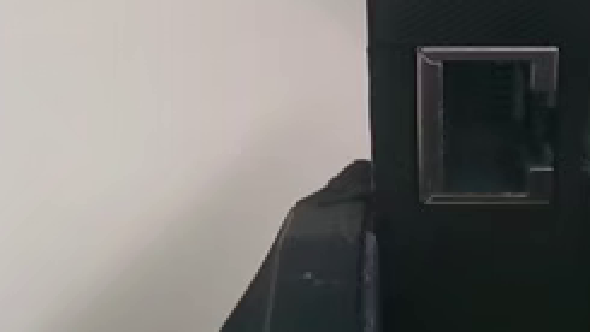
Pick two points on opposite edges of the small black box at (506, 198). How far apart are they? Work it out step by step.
Real size ≈ 1.8 cm
Opposite edges: (374, 198), (588, 198)
Size in pixels = 588 - 374 = 214 px
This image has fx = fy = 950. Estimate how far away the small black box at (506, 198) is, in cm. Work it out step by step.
Distance = focal length · real size / size in pixels = 950 · 1.8 / 214 = 8.0 cm
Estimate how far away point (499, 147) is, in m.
0.08
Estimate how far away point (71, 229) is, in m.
0.19
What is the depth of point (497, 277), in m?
0.08
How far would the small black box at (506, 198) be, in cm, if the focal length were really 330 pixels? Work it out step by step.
Distance = focal length · real size / size in pixels = 330 · 1.8 / 214 = 2.8 cm
